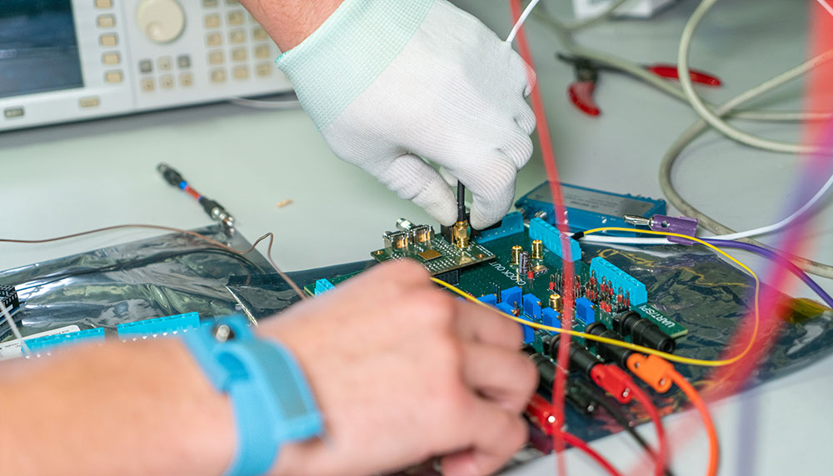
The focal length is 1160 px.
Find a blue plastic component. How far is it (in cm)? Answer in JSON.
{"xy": [590, 207], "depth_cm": 75.8}
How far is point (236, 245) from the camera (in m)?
0.752
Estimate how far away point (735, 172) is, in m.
0.826
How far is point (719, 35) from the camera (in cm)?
104.2
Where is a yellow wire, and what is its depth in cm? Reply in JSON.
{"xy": [628, 344], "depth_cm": 60.4}
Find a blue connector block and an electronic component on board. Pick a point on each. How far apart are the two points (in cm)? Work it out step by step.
Blue connector block: at (158, 326), depth ≈ 64.2 cm
Electronic component on board: at (431, 251), depth ≈ 70.5 cm
Offset across the image ≈ 15.7 cm
Depth offset = 70.5 - 64.2 = 6.3 cm
Total distance = √(offset across the image² + depth offset²) = √(15.7² + 6.3²) = 16.9 cm
